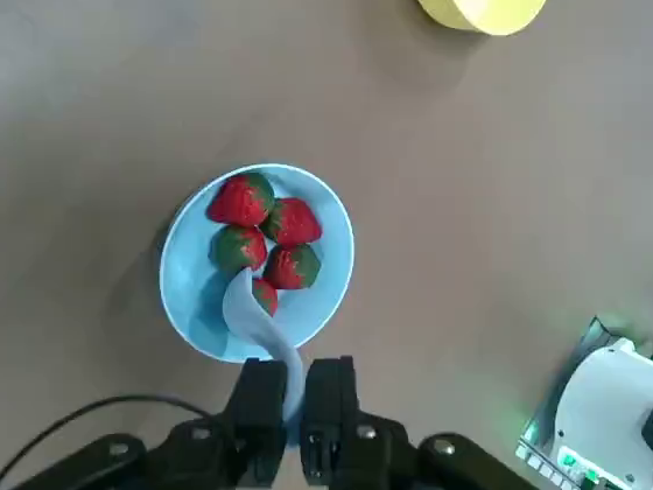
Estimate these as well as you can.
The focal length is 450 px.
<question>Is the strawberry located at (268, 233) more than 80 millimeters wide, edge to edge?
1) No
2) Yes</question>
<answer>1</answer>
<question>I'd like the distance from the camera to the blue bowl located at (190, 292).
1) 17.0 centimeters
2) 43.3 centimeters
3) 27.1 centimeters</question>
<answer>3</answer>
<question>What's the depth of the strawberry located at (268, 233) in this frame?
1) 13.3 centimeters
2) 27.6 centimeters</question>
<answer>2</answer>
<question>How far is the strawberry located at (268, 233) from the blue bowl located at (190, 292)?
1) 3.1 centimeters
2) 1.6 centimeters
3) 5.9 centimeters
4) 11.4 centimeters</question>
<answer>3</answer>
